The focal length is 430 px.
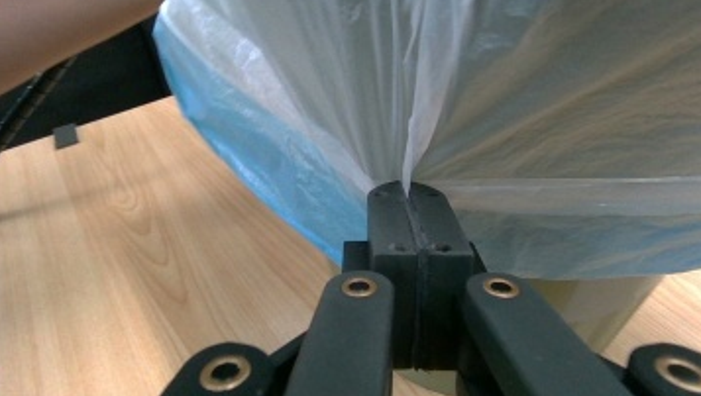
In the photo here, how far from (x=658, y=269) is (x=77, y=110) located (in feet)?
4.003

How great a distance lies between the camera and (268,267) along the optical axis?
28.0 centimetres

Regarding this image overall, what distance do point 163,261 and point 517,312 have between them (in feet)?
0.907

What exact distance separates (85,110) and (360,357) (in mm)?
1222

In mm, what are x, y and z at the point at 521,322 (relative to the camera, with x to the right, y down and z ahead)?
(25, 18, 61)

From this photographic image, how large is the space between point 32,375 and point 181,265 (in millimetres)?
94

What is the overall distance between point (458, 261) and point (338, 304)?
2.4cm

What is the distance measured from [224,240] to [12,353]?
130mm

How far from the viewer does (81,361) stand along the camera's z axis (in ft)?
0.785

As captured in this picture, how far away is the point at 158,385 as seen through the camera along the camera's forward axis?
224 millimetres

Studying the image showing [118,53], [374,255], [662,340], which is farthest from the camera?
[118,53]

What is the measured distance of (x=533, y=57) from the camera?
0.281 feet

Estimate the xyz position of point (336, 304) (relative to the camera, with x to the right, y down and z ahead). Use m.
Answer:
(-0.002, 0.016, 0.066)

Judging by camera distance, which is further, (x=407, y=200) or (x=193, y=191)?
(x=193, y=191)

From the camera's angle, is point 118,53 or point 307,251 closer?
point 307,251

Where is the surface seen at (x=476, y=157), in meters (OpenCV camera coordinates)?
(0.030, -0.010, 0.101)

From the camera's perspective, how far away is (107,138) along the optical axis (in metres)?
0.435

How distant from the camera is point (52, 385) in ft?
0.754

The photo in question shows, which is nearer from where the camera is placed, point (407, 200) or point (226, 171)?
point (407, 200)

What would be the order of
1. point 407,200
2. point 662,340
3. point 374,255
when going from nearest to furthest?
point 374,255
point 407,200
point 662,340

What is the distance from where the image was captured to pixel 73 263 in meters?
0.299

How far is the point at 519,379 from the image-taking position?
2.04 inches

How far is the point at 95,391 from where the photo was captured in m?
0.225
